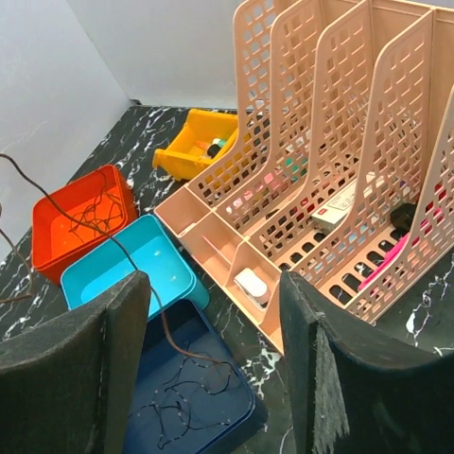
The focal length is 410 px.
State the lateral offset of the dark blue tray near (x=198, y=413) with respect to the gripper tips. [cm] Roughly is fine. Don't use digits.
left by four centimetres
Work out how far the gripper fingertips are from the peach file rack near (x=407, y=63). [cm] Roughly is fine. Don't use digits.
thirty-seven centimetres
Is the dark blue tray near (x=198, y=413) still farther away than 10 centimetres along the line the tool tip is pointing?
no
